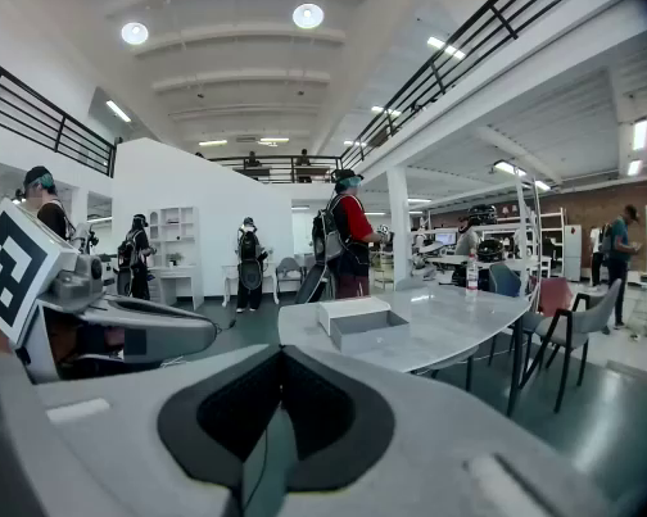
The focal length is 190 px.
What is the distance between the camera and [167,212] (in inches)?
112.62

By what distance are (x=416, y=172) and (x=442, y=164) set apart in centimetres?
59.0

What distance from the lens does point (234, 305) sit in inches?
122.76

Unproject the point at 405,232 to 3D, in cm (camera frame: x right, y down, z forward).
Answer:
(142.6, -43.6, 333.4)

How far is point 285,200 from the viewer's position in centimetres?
374.0

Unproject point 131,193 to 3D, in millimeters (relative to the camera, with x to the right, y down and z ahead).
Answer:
(-3809, -1337, 2614)

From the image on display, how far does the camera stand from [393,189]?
340.9 centimetres

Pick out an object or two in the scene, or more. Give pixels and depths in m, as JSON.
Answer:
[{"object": "box", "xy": [372, 325], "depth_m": 0.721}]

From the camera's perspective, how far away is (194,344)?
0.402 ft

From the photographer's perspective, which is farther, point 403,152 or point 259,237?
point 259,237

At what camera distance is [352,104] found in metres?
4.461

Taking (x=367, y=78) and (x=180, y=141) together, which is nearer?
(x=367, y=78)

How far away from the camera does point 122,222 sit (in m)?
2.600

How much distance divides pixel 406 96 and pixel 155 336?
4.299 m

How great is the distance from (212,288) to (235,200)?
1.791 meters

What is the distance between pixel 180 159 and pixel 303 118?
17.345 ft

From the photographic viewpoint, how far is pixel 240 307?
114.50 inches

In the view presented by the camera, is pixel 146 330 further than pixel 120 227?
No
